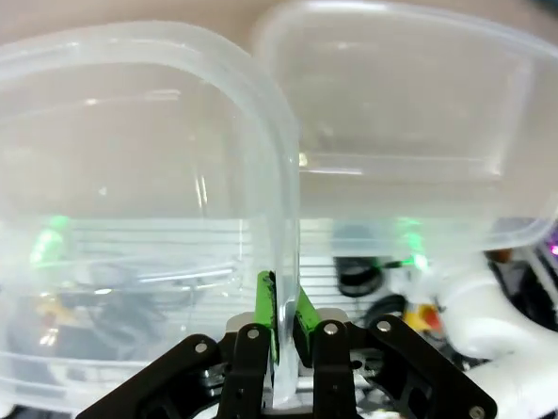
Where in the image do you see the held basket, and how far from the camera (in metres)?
(131, 169), 0.327 metres

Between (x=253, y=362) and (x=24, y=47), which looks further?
(x=24, y=47)

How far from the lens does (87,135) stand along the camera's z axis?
0.296 metres

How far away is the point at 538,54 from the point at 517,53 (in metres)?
0.035

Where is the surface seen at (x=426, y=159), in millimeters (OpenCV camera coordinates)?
(163, -55, 351)

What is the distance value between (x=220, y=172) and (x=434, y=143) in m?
0.228

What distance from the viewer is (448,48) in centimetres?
27.5

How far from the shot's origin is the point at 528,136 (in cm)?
33.1

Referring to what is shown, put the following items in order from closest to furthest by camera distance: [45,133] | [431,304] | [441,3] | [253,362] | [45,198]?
[253,362], [441,3], [45,133], [45,198], [431,304]

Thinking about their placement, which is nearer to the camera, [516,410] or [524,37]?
[524,37]

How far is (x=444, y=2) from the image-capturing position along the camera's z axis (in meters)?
0.247

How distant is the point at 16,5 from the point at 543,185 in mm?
674

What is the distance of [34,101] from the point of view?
0.897ft

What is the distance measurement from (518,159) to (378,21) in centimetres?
25.1

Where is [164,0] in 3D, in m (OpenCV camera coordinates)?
(-0.099, -0.182, 0.246)

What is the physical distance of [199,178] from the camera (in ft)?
1.100

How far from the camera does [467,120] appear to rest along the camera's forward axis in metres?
0.322

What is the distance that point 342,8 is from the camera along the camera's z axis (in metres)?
0.256
